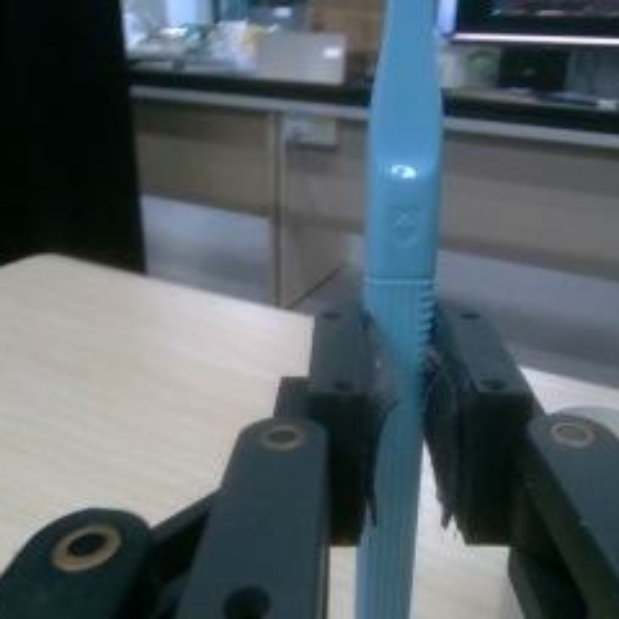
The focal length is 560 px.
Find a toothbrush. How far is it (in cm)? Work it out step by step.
Location: (403, 181)
Edges: (368, 308), (432, 310)
Apparent size = √((432 - 368)² + (310 - 308)²) = 64 px
Real size ≈ 1.1 cm
Depth = focal length × real size / apparent size = 560 × 1.1 / 64 = 9.6 cm
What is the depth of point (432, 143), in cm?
8.8
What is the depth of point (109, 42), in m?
1.146
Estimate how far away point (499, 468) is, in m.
0.078
